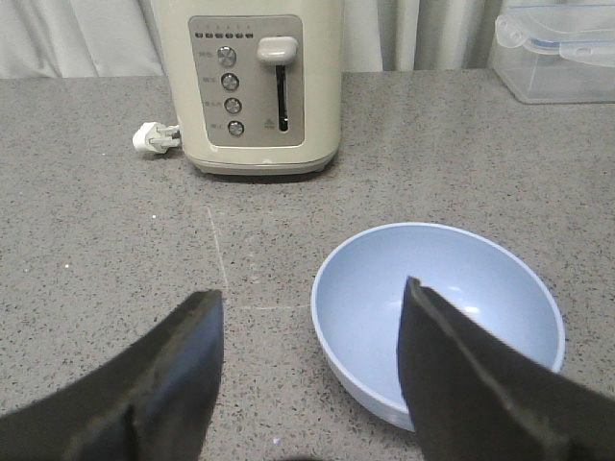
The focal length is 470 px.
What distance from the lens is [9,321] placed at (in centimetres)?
32.3

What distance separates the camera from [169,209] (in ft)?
1.355

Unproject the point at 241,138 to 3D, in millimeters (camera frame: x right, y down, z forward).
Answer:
(-57, -60, 401)

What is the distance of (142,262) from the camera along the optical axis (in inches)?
14.36

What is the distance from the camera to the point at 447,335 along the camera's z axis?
89 mm

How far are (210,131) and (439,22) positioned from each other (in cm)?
37.7

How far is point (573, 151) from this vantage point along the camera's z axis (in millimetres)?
473

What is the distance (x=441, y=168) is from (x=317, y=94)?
15.1 cm

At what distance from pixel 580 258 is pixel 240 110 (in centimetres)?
28.8

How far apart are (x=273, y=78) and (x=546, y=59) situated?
0.323 metres

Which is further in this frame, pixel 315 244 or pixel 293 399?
pixel 315 244

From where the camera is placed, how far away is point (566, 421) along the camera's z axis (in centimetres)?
6.4

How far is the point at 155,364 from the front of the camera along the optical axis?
0.078 metres

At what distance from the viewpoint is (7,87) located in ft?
1.997

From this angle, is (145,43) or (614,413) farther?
(145,43)

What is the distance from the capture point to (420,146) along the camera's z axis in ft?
1.594

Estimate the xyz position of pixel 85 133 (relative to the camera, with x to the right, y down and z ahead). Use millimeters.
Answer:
(-243, -82, 516)

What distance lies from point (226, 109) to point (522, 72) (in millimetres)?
358

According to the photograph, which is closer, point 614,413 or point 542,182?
point 614,413

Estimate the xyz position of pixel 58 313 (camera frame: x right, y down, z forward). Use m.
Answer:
(-0.173, 0.072, 0.328)

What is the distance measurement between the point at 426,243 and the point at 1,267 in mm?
317

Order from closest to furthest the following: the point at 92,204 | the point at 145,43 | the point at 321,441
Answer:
1. the point at 321,441
2. the point at 92,204
3. the point at 145,43

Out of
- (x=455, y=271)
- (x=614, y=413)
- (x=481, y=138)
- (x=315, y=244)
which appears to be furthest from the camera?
(x=481, y=138)
